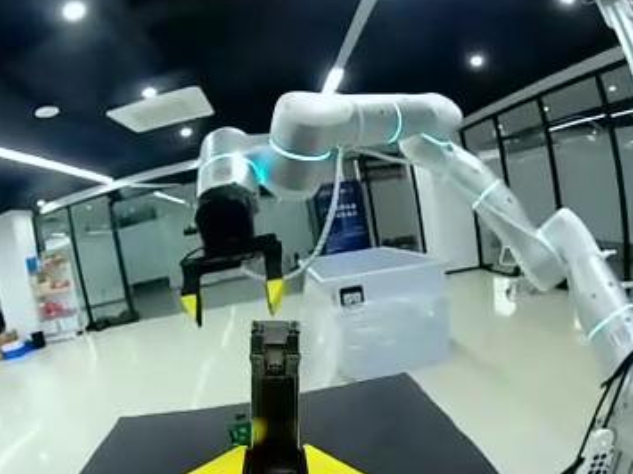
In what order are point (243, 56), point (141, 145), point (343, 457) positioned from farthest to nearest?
point (141, 145), point (243, 56), point (343, 457)

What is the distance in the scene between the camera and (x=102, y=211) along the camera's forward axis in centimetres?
541.9

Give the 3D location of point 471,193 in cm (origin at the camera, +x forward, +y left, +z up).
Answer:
(75.4, -32.9, 10.3)

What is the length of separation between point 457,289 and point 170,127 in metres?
4.306

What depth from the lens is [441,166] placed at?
0.764m

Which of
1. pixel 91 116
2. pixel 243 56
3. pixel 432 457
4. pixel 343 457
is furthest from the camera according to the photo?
pixel 91 116

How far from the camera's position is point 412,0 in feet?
8.205

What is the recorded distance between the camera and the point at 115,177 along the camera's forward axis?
18.156 feet

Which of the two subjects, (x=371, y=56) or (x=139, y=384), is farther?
(x=371, y=56)

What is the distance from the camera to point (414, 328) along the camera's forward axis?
2.452 meters

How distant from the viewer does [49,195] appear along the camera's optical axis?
206.66 inches

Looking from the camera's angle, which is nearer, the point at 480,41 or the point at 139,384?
the point at 139,384

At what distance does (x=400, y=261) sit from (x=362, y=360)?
825mm

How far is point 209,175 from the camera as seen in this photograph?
1.787 feet

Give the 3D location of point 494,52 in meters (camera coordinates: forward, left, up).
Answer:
(3.361, -1.902, 2.056)

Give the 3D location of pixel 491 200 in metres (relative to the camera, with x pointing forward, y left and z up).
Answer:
(0.734, -0.367, 0.090)

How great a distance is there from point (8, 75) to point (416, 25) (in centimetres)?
338.8

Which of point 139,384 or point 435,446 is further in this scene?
point 139,384

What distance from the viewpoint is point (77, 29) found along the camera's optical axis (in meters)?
1.950

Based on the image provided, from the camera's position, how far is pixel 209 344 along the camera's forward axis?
3809 mm

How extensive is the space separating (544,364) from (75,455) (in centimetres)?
324.7

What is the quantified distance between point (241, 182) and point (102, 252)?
19.213ft

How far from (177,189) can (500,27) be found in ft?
16.209
